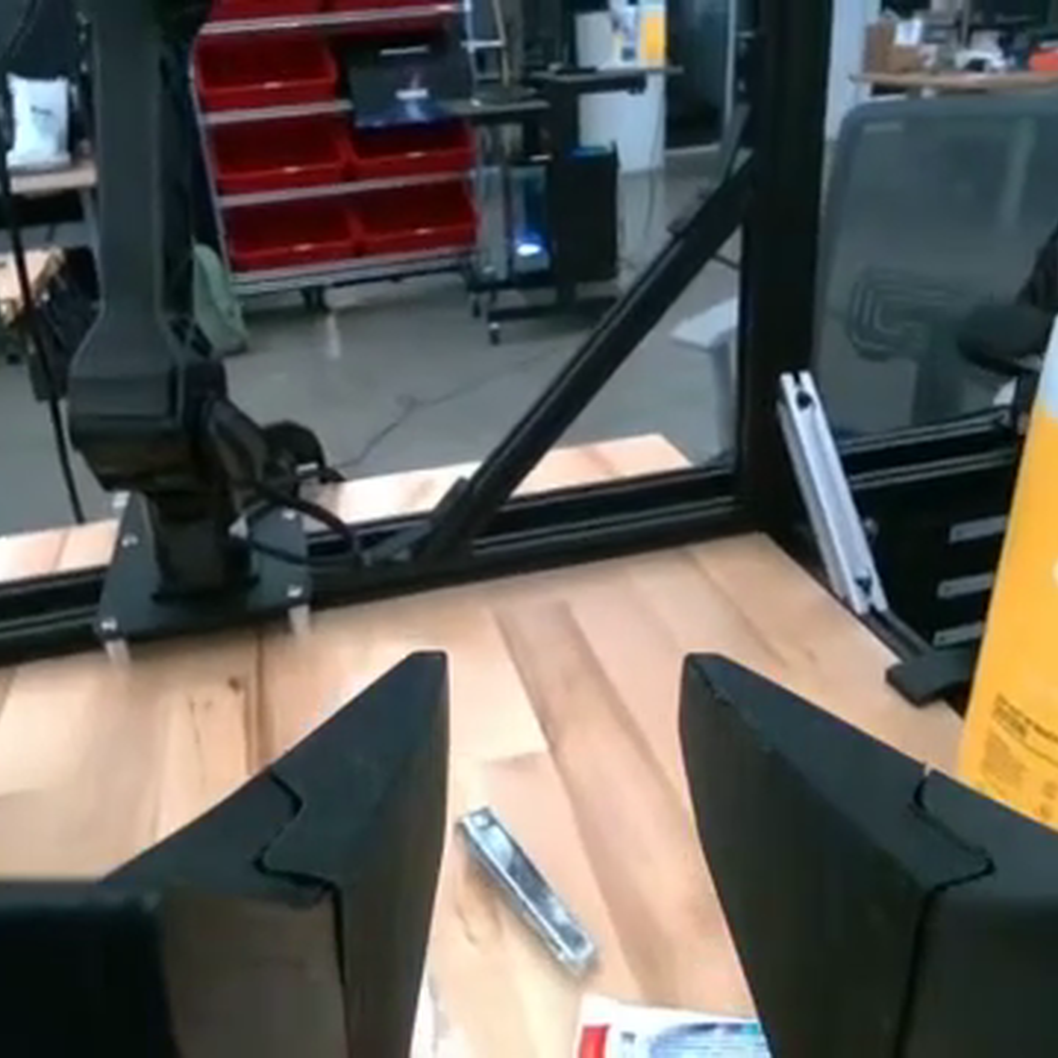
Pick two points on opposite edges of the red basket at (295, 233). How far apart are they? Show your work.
Real span ≈ 55.9 cm
Edges: (227, 242), (349, 226)
Apparent span = √((349 - 227)² + (242 - 226)²) = 123 px
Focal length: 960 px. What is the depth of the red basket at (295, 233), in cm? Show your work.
Distance = focal length × real span / apparent span = 960 × 55.9 / 123 = 436.3 cm
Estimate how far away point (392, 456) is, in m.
2.93
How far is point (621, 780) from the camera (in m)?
0.43
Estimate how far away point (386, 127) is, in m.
4.12
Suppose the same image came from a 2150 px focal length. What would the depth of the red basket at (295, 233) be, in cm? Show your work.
Distance = focal length × real span / apparent span = 2150 × 55.9 / 123 = 977.1 cm
